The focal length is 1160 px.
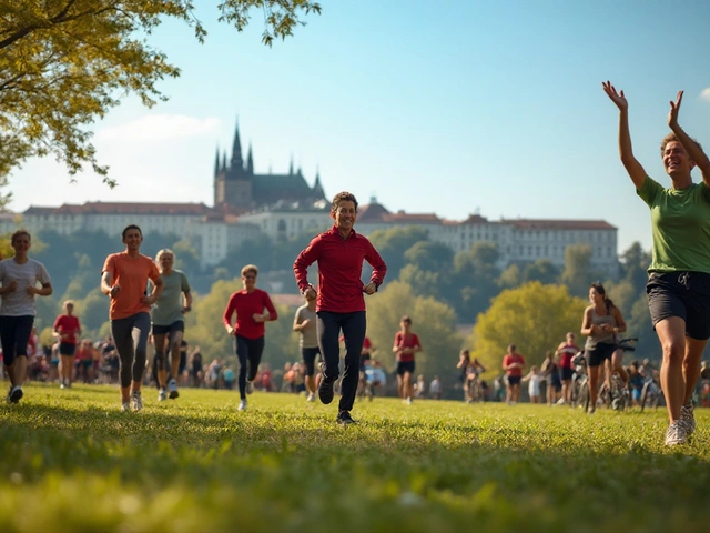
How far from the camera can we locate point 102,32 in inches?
603

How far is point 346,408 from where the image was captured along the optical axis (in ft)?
36.8

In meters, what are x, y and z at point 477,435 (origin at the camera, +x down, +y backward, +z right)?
(1.43, -9.75, 1.03)

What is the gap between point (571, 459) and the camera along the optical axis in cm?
733

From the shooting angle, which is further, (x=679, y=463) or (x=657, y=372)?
(x=657, y=372)

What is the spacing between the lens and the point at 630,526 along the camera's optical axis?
420 cm

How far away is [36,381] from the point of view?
33281 mm

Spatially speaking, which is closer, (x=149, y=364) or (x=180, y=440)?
(x=180, y=440)

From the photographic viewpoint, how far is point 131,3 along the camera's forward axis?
48.2 feet

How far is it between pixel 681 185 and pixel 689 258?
590 millimetres

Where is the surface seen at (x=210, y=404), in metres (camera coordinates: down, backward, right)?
(2.05, -17.17, -2.15)

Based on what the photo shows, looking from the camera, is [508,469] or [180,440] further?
[180,440]

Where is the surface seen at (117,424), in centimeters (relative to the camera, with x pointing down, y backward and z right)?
(140, -1021, -210)

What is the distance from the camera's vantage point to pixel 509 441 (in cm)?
902

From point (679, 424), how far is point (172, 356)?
9.30m

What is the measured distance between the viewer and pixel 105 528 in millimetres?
3783

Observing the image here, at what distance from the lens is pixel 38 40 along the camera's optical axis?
16.0 metres

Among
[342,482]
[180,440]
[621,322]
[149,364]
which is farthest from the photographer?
[149,364]

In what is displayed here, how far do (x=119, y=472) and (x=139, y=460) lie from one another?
2.10ft

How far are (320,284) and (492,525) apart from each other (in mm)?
7271

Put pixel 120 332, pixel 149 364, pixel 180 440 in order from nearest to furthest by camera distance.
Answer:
pixel 180 440 < pixel 120 332 < pixel 149 364

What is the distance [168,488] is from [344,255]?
6145 millimetres

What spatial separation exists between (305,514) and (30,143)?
16171 millimetres
